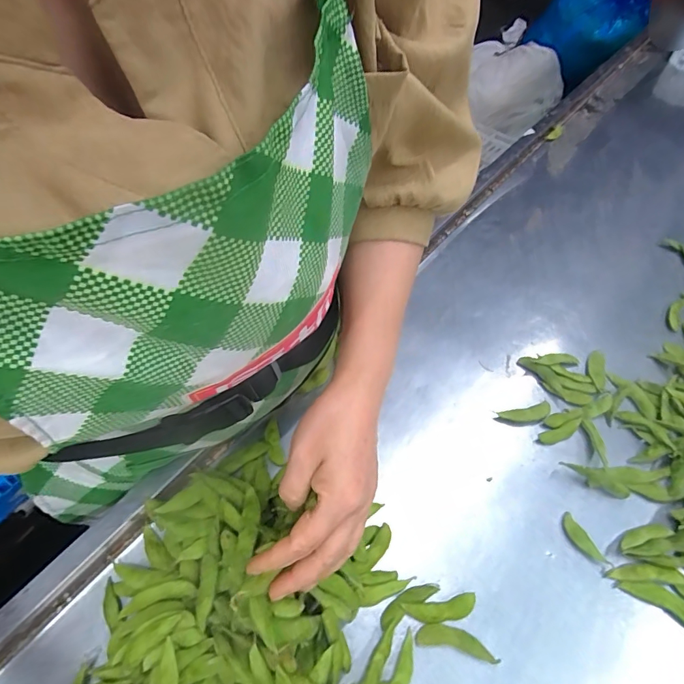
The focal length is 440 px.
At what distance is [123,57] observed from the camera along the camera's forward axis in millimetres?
164

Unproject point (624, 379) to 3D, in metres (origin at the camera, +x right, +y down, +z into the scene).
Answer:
(0.300, 0.040, 0.465)

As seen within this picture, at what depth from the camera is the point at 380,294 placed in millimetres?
307

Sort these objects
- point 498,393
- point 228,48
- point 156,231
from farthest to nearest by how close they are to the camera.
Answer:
1. point 498,393
2. point 228,48
3. point 156,231

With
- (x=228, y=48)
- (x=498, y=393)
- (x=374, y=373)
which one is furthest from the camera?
(x=498, y=393)

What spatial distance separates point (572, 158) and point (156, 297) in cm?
76.4

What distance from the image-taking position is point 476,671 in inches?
13.06

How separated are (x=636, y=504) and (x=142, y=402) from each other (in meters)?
0.43

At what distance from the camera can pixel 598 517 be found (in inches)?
15.41

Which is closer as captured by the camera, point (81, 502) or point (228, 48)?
point (228, 48)

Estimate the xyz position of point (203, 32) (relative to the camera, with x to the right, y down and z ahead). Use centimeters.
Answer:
(-5.5, -12.3, 17.4)

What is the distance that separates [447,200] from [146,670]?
38.5 centimetres

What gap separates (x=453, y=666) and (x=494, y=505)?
129 mm

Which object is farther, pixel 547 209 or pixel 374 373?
pixel 547 209

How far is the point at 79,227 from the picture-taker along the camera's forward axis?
12.5 cm

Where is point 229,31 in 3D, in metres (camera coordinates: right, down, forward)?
(-0.044, -0.123, 0.173)

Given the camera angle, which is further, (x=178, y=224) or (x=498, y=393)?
(x=498, y=393)

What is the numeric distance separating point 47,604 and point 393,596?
0.27m

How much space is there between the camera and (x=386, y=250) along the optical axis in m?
0.31

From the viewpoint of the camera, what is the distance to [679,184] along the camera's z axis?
2.450 feet

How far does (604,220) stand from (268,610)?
2.128ft

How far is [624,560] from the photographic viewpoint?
37.0cm

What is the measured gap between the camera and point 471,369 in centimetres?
48.3
